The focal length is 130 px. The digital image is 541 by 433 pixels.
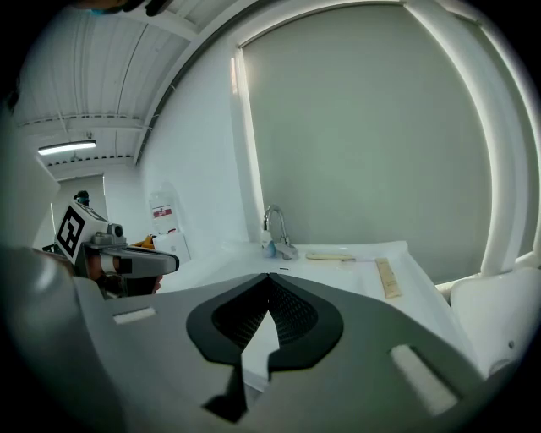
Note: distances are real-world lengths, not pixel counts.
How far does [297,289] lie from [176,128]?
1.690m

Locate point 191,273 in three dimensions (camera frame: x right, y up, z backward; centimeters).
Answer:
(-38.6, -29.4, -52.4)

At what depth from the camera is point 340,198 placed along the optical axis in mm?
601

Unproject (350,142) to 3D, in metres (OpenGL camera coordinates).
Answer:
(0.387, 0.344, -0.523)

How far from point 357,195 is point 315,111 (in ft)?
1.640

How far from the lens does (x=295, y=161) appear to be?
679mm

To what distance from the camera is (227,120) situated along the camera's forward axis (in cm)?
66.1

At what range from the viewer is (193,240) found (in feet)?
3.679

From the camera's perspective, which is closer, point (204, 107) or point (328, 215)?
point (328, 215)

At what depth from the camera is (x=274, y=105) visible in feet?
2.179

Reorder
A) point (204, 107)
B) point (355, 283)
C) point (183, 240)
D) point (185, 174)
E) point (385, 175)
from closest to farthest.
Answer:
point (355, 283)
point (385, 175)
point (204, 107)
point (185, 174)
point (183, 240)

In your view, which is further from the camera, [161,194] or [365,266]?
[161,194]

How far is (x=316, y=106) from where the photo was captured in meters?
0.554

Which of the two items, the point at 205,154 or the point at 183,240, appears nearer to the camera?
the point at 205,154

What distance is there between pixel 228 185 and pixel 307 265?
60.6cm

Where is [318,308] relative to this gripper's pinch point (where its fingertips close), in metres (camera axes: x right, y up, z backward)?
(0.030, 0.006, 0.055)

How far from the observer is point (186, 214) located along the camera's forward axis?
109.8 cm

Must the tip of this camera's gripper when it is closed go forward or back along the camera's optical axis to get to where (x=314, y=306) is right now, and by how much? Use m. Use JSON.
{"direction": "back", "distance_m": 0.053}

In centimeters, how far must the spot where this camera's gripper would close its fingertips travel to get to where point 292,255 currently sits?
41.0

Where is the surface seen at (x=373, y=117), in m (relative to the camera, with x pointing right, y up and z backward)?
(0.497, 0.467, -0.436)

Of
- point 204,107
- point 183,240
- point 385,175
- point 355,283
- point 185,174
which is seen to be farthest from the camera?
point 183,240

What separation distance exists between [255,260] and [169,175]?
4.577 feet

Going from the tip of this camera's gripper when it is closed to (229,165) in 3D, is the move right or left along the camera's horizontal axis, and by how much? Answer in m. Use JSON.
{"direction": "left", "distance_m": 0.239}

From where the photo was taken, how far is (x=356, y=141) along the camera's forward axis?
0.508 meters

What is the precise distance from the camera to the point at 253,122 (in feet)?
2.494

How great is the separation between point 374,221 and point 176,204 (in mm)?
1679

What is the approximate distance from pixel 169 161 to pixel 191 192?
65.0cm
